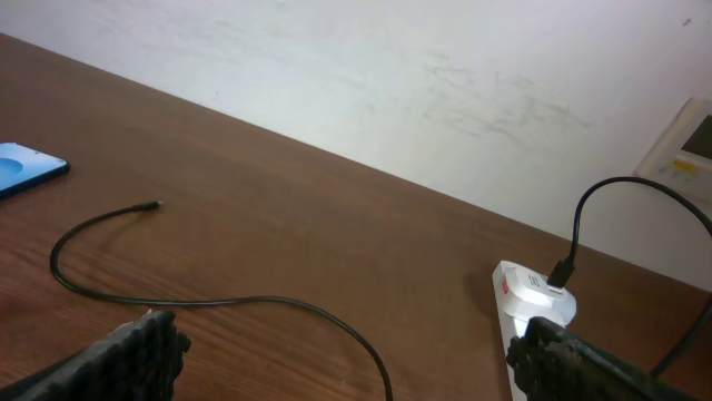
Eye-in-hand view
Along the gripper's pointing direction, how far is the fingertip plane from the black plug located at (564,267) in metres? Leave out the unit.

0.222

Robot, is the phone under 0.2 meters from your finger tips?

no

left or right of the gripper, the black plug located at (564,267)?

right

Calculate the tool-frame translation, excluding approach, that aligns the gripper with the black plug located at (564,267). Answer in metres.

right by 0.206, then down by 0.136

